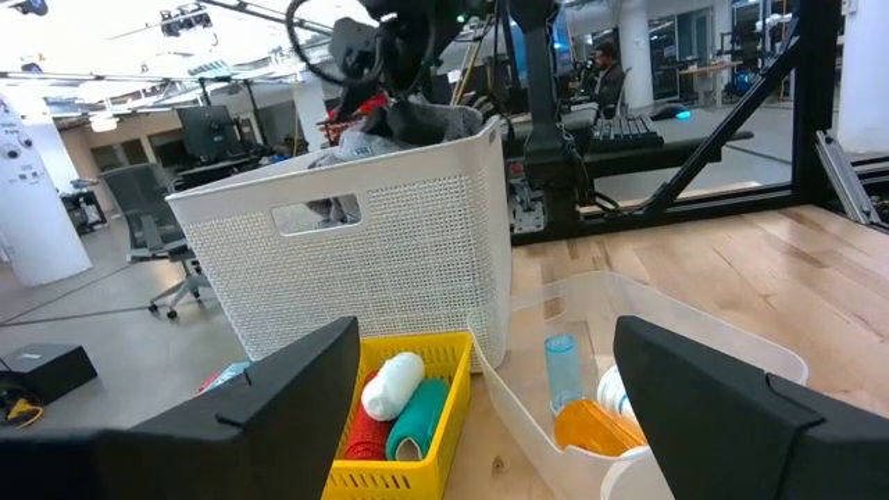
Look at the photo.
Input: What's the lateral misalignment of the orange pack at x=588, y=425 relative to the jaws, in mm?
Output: 76 millimeters right to line up with the orange pack at x=588, y=425.
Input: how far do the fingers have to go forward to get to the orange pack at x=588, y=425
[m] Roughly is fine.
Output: 0.13 meters forward.
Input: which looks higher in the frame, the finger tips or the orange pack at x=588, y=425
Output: In the frame, the finger tips appear higher than the orange pack at x=588, y=425.
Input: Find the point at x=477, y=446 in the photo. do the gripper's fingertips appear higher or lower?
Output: The gripper's fingertips are higher in the photo.
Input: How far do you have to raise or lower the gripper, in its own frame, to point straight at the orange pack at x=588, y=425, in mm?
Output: The up/down offset of the orange pack at x=588, y=425 from the tool axis, in the gripper's frame, is 139 millimeters down.
